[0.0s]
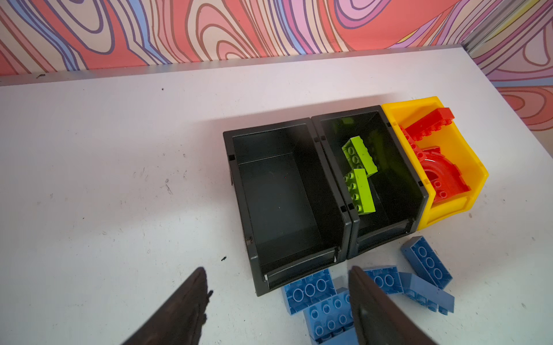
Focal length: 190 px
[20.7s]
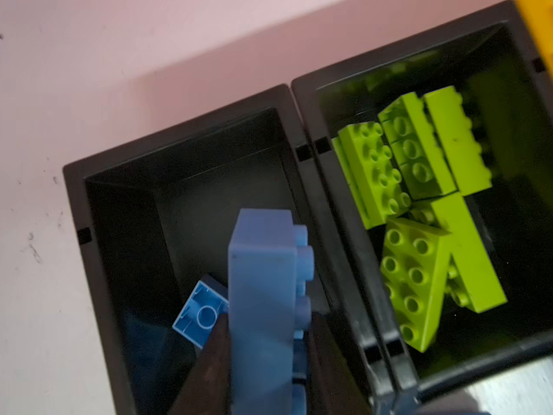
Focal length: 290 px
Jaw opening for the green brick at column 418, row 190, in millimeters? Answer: Looks like 29 millimeters.
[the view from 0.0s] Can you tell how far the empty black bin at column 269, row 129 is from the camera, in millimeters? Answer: Its depth is about 250 millimeters.
